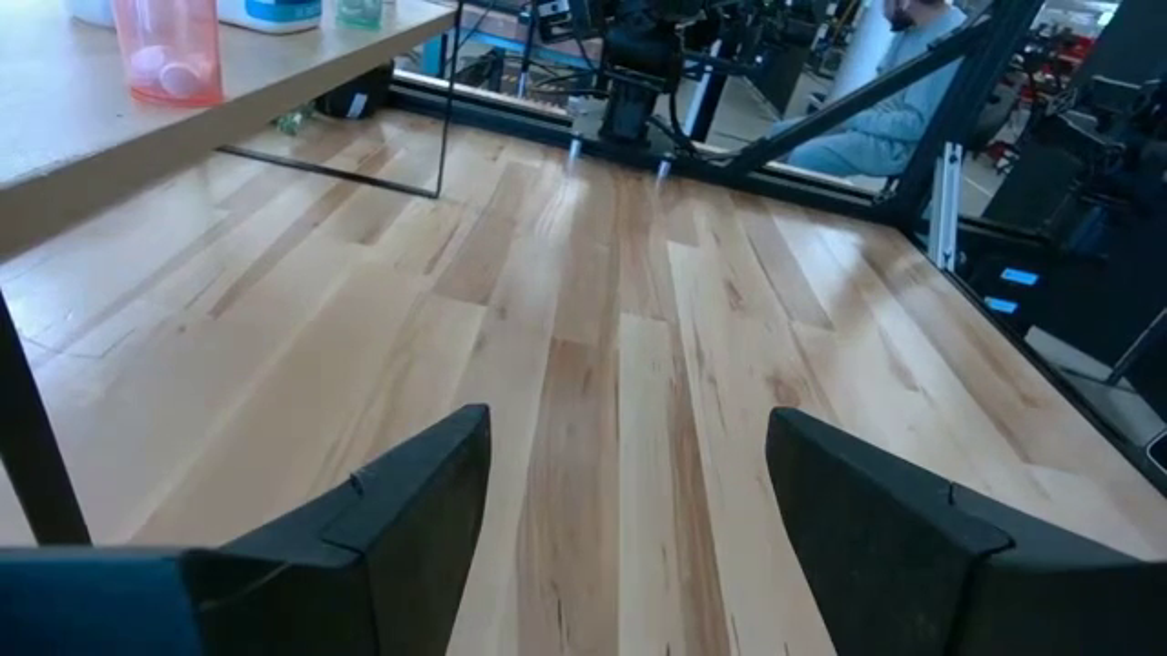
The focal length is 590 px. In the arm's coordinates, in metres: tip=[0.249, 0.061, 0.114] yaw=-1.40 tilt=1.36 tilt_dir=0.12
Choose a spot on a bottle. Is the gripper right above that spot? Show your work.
Bottle: pixel (165, 39)
Where the gripper would land: below the image
Error right in the image ≈ -0.129 m
Error up in the image ≈ 0.084 m
Image right, in the arm's axes = (cos(yaw), sin(yaw)) = (cos(-1.40), sin(-1.40)) = (0.170, -0.985)
Image up, in the arm's axes = (-sin(yaw), cos(yaw)) = (0.985, 0.170)
Move = error right × image right + error up × image up = -0.129 × (0.170, -0.985) + 0.084 × (0.985, 0.170) = (0.061, 0.141) m
New position = tip + move = (0.249, 0.061) + (0.061, 0.141) = (0.310, 0.202) m
Distance to move = √(0.061² + 0.141²) = 0.154 m
Lined up (within 0.02 m)? 0.154 ≥ 0.02, so no
